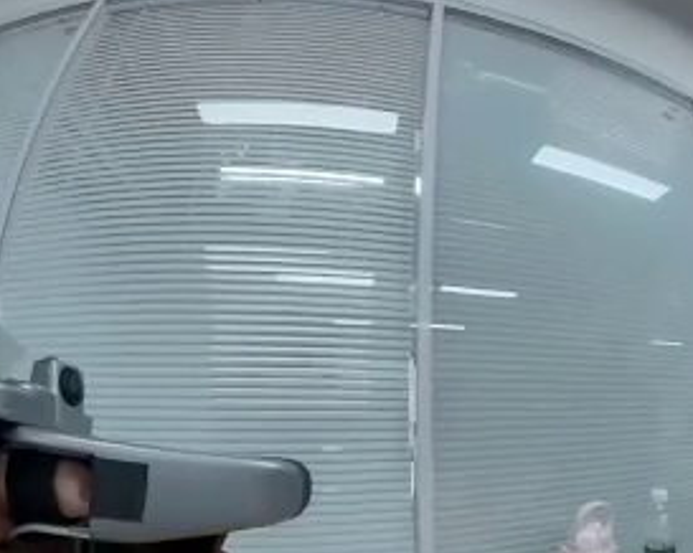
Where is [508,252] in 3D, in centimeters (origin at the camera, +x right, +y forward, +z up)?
(38.0, 88.3, 7.1)

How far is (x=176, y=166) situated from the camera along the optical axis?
38.40 inches

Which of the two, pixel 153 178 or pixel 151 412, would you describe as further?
pixel 153 178

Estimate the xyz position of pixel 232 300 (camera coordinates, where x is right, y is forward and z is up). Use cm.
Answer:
(-24.3, 86.3, -4.6)

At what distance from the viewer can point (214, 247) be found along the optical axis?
2.964 feet

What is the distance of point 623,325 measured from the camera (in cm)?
82.1

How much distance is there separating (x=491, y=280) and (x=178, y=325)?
0.69 m

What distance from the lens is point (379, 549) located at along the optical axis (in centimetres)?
68.3

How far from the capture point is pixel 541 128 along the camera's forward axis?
3.315 ft

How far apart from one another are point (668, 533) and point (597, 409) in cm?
37.3

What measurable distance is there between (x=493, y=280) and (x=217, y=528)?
0.84m

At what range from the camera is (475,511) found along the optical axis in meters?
0.69

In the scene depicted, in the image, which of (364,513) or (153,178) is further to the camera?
(153,178)

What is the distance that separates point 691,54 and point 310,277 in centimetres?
184.0

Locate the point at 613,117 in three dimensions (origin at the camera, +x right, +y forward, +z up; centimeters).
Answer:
(79.2, 104.6, 56.7)

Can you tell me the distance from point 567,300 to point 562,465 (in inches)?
16.34

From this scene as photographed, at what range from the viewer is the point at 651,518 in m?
0.44

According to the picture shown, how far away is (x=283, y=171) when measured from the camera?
959 mm

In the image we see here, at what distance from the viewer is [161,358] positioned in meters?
0.83

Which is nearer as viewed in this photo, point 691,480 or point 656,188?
point 691,480

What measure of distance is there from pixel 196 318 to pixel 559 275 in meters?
0.84
